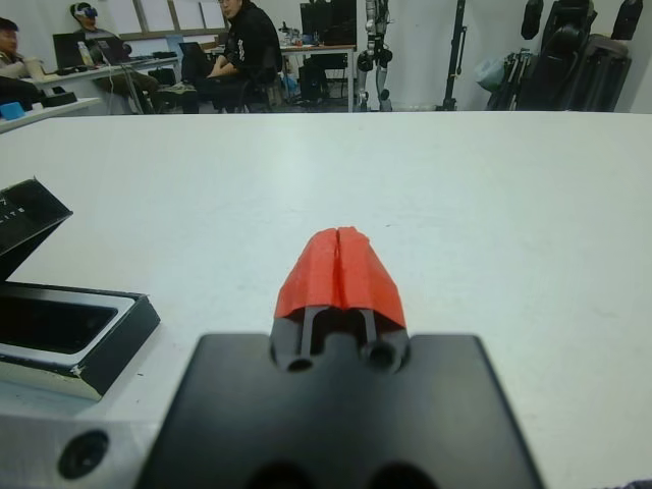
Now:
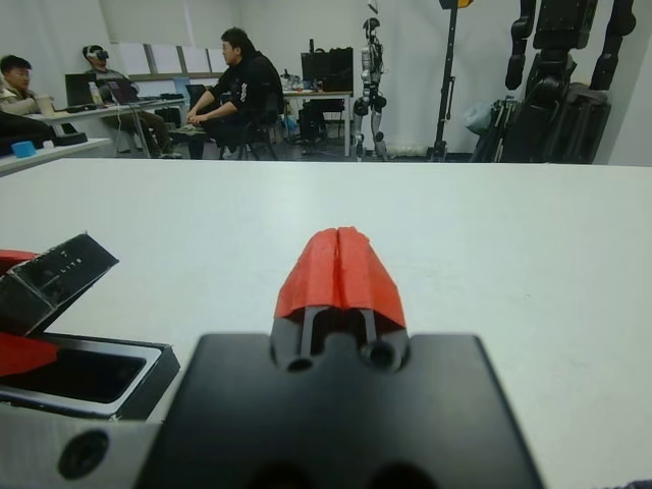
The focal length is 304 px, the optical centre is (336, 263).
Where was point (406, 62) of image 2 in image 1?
[415, 11]
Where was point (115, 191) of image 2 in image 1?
[115, 149]
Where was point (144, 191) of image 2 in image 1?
[145, 148]
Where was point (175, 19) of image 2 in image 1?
out of view
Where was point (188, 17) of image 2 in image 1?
out of view
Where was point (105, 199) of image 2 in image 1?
[105, 157]
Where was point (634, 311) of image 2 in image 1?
out of view
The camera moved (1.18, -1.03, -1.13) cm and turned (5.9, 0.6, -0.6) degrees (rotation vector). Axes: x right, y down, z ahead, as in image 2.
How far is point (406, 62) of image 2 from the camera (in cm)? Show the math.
Match in image 1: (415, 11)
Lens distortion: small
With the camera's turn undone = (415, 11) rotated by (-5.9, -0.6, 0.6) degrees = (408, 61)
Disparity in x = 408 - 406 = 2 px, too small to triangulate
Depth by eye ~ 235.7 cm
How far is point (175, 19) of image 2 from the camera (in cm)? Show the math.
Match in image 1: out of view, so can't triangulate
Depth by eye ~ 291.3 cm
